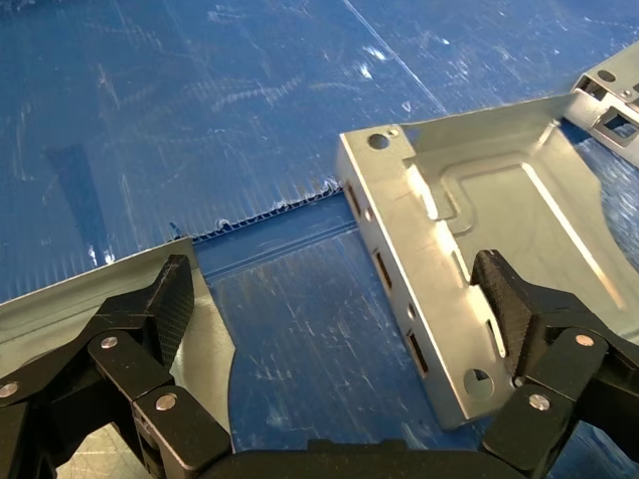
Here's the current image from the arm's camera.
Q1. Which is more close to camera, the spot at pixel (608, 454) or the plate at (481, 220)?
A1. spot at pixel (608, 454)

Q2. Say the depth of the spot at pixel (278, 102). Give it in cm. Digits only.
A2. 21.7

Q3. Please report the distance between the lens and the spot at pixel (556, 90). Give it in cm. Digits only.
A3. 23.7

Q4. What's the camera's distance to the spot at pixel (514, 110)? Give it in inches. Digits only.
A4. 7.8

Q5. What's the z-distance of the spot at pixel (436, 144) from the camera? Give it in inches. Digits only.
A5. 7.7

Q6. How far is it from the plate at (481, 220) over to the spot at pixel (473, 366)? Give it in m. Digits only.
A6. 0.076

